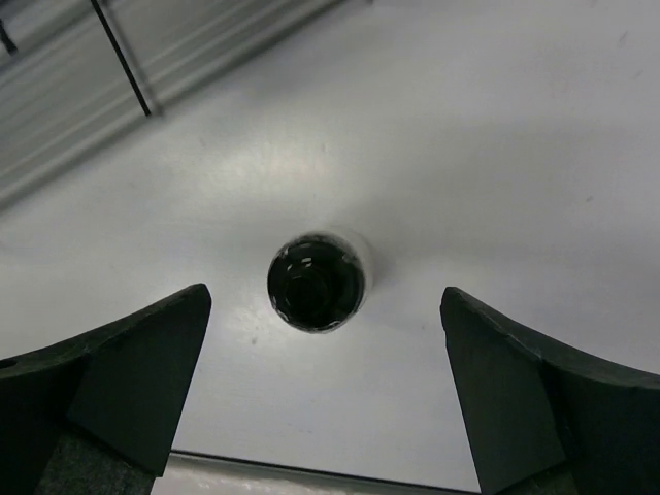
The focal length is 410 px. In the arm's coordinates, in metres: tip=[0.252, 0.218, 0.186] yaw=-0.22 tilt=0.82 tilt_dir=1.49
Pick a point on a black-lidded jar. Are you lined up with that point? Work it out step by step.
Black-lidded jar: at (316, 286)
Where the gripper would land if lowered straight down: (343, 277)
Gap right in the image ≈ -0.012 m
Gap up in the image ≈ -0.004 m
Image right, in the arm's axes = (cos(yaw), sin(yaw)) = (cos(-0.22), sin(-0.22)) = (0.976, -0.218)
Image up, in the arm's axes = (-sin(yaw), cos(yaw)) = (0.218, 0.976)
Move = gap right × image right + gap up × image up = -0.012 × (0.976, -0.218) + (-0.004) × (0.218, 0.976) = (-0.013, -0.001) m
Goal = tip + move = (0.252, 0.218) + (-0.013, -0.001) = (0.239, 0.217) m
Distance to move = √((-0.013)² + (-0.001)²) = 0.013 m
Lined up (within 0.02 m)? 0.013 < 0.02, so yes
